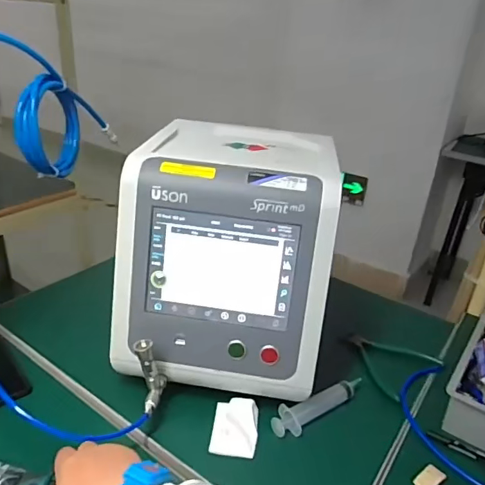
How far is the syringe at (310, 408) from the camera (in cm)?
59.5
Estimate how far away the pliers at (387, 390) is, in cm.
68.4
